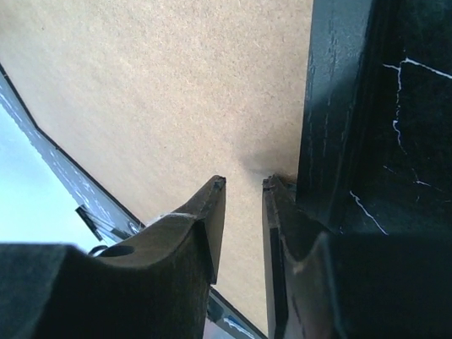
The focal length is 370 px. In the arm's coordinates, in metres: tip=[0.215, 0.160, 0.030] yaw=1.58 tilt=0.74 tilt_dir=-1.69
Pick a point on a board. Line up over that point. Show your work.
Board: pixel (155, 43)
Where the gripper would land: (264, 163)
Error right in the picture ≈ -0.058 m
Error up in the picture ≈ 0.038 m
Picture right, in the arm's axes = (cos(yaw), sin(yaw)) = (cos(1.58), sin(1.58)) = (-0.009, 1.000)
Picture up, in the arm's axes = (-sin(yaw), cos(yaw)) = (-1.000, -0.009)
Move = error right × picture right + error up × picture up = -0.058 × (-0.009, 1.000) + 0.038 × (-1.000, -0.009) = (-0.037, -0.058) m
New position = tip + move = (0.215, 0.160) + (-0.037, -0.058) = (0.178, 0.102) m
Length of the move = √((-0.037)² + (-0.058)²) = 0.069 m
Already lined up (within 0.02 m)? 0.069 ≥ 0.02, so no
